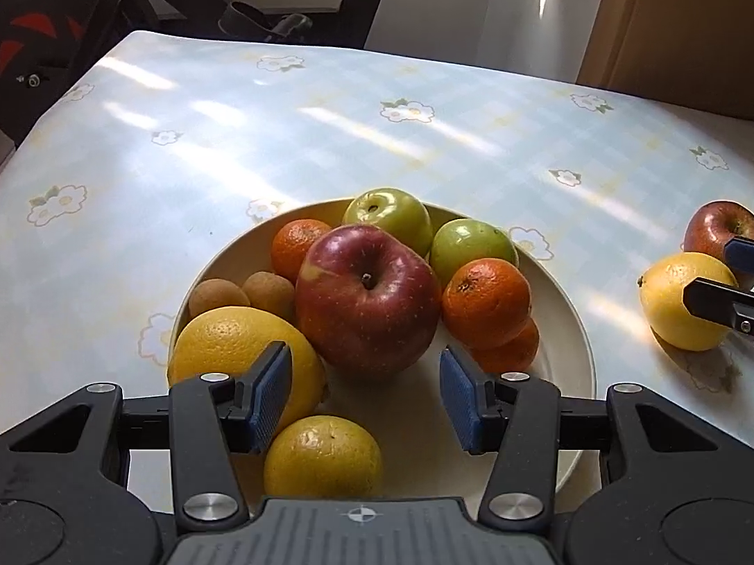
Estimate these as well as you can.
- Rejecting the object shown lower in the frame, which of the red apple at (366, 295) or the smooth yellow-green fruit at (324, 455) would be chosen?
[1] the smooth yellow-green fruit [2] the red apple
- 2
- If a laser dot intended for the red apple fell on the yellow citrus fruit at (224, 339), would the dot be off to the right or left of where it should be?
[1] left [2] right
- 1
- If the red apple and the yellow citrus fruit at (224, 339) were packed in a box in reverse order from how the photo shows them, which side would the red apple be on, right or left?
[1] left [2] right
- 1
